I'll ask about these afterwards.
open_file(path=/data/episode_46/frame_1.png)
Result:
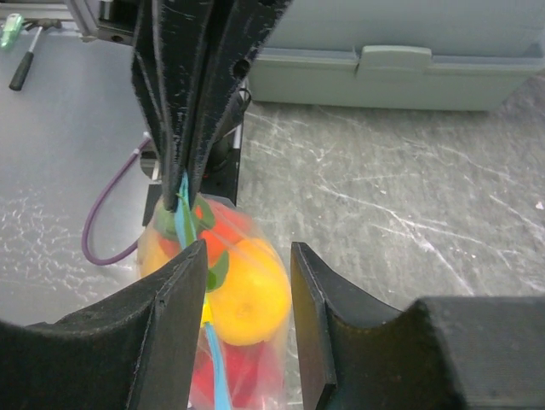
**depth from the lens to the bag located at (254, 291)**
27.2 cm.

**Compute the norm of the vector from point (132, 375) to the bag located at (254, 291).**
21.0 cm.

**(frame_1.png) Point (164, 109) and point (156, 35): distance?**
3.1 cm.

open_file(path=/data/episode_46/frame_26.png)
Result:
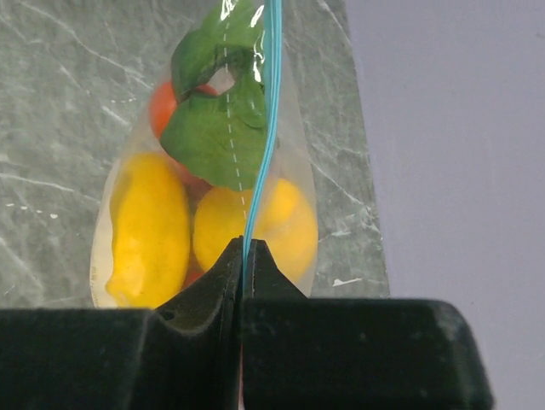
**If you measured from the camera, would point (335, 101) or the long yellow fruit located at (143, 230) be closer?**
The long yellow fruit located at (143, 230).

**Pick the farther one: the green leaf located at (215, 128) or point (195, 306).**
The green leaf located at (215, 128).

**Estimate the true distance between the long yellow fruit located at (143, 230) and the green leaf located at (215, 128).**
8.0 cm.

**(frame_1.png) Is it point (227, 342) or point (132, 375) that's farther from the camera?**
Point (227, 342).

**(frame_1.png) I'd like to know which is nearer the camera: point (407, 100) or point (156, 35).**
Point (156, 35).

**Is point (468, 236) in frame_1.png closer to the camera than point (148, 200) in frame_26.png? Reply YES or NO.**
NO.

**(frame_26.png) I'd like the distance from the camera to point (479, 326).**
40.2 cm.

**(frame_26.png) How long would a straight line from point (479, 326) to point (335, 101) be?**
31.3 cm.

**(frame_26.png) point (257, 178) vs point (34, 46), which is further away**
Point (34, 46).

